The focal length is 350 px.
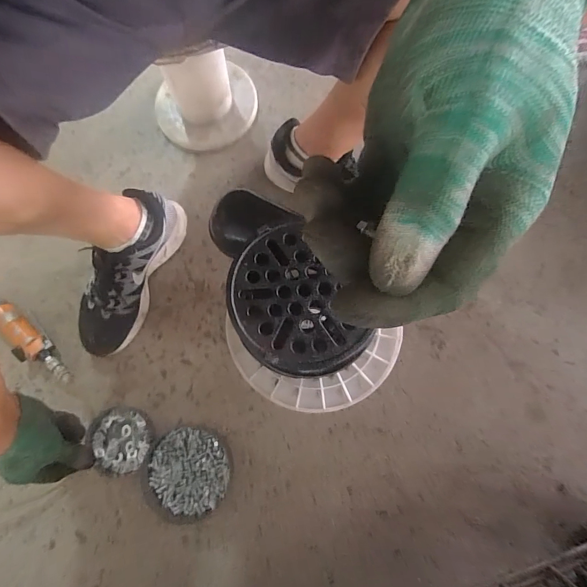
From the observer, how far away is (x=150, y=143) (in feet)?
2.264

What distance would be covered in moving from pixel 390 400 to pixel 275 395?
284 millimetres

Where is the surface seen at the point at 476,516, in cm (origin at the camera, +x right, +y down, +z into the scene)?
(27.5, 33.6, 54.2)

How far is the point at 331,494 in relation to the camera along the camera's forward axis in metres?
0.554

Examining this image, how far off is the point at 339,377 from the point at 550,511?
44.2cm

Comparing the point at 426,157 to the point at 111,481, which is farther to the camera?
the point at 111,481

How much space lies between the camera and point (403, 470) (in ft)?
1.829

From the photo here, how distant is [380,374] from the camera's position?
38.4 cm

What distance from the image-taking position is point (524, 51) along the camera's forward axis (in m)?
0.113

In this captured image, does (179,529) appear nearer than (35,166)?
No

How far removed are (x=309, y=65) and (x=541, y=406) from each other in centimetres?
60.3

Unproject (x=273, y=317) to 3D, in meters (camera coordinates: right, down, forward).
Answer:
(-0.018, 0.021, 0.309)

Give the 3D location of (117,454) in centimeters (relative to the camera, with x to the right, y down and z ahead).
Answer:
(-28.8, 26.2, 55.9)

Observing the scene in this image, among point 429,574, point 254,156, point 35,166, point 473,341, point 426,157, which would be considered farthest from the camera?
point 254,156

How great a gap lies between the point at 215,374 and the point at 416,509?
1.233 feet

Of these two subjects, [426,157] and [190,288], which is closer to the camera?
[426,157]

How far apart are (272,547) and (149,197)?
580 mm

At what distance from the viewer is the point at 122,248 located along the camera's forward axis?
52.1 centimetres

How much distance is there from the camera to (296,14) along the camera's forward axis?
35.4 centimetres

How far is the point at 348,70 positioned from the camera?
37.2 centimetres

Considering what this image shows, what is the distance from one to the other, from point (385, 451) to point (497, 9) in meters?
0.573

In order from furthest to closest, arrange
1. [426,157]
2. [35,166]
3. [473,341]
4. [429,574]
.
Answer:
[473,341]
[429,574]
[35,166]
[426,157]

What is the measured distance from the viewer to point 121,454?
0.559 meters
